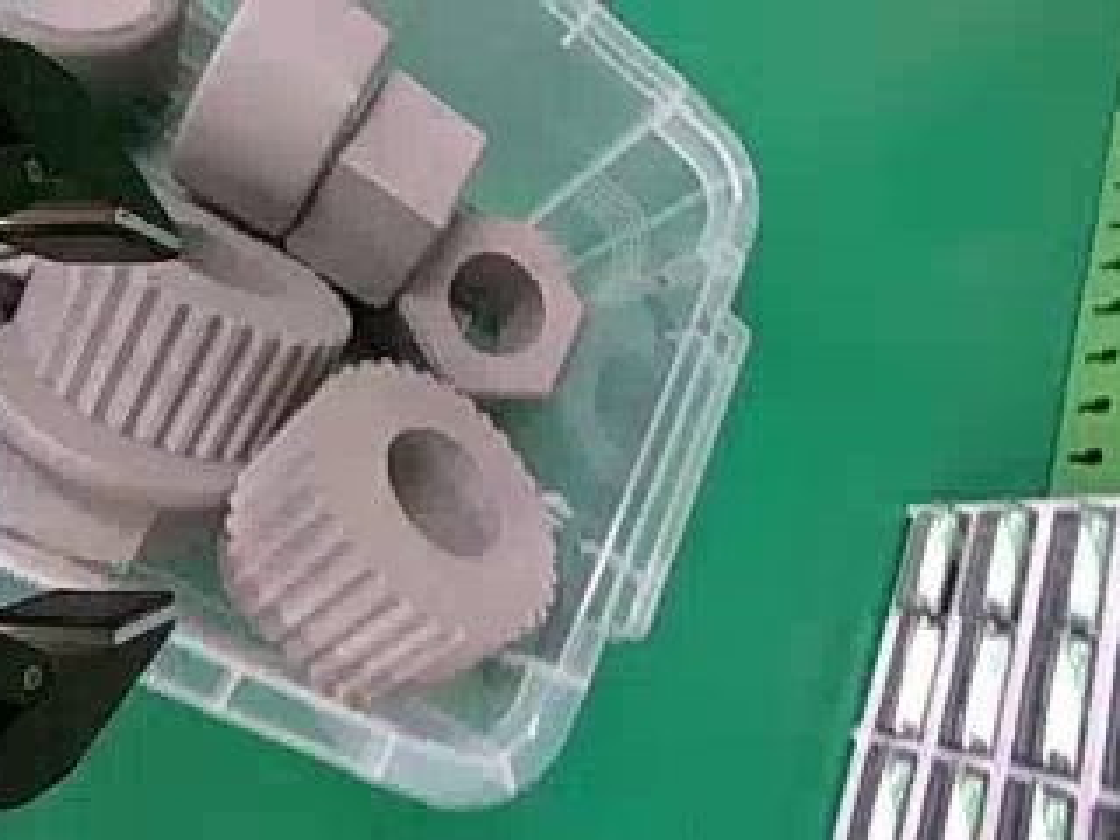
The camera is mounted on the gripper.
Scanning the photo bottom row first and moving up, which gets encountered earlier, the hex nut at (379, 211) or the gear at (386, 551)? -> the gear
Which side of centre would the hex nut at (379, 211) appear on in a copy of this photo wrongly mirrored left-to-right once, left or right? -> right
